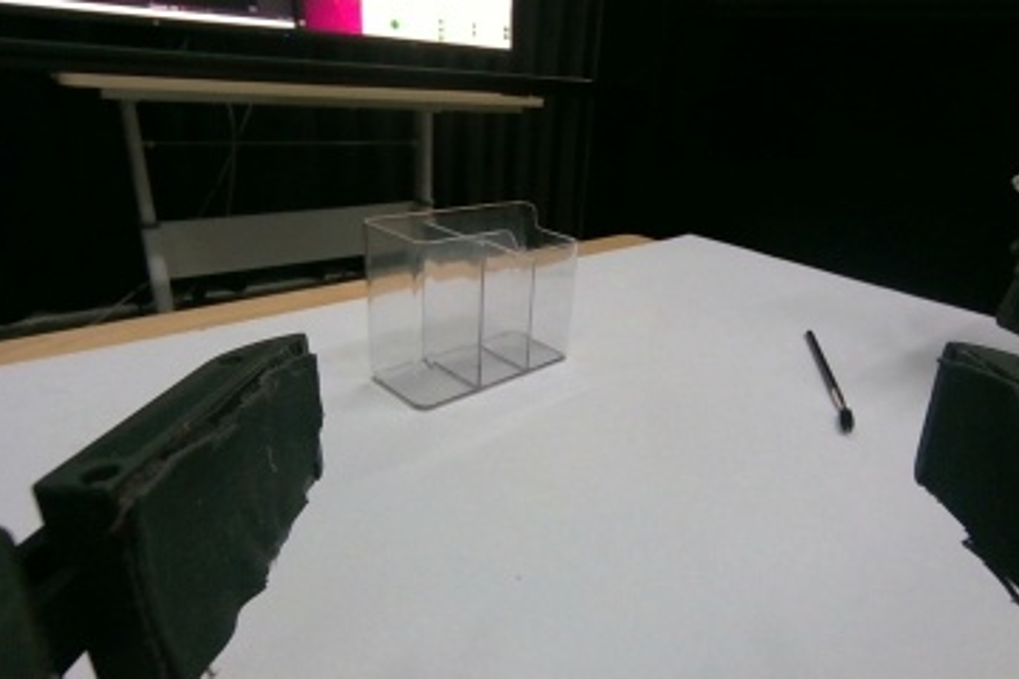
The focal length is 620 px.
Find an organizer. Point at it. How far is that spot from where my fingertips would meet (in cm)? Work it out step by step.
Where the fingertips would meet: pixel (612, 381), depth: about 11.4 cm
Organizer: pixel (474, 301), depth: about 35.8 cm
Ahead = object depth - fingertip depth = 35.8 - 11.4 = 24.4 cm
Right of the fingertips: about -6.0 cm
Down from the fingertips: about -3.0 cm
Straight-line distance = sqrt(ahead^2 + right^2 + down^2) = sqrt(24.4^2 + (-6.0)^2 + (-3.0)^2) = 25.3 cm
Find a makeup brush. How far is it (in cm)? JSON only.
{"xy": [827, 383], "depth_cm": 43.7}
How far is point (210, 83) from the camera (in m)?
1.10
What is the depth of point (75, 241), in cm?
185.3
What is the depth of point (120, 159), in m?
1.85
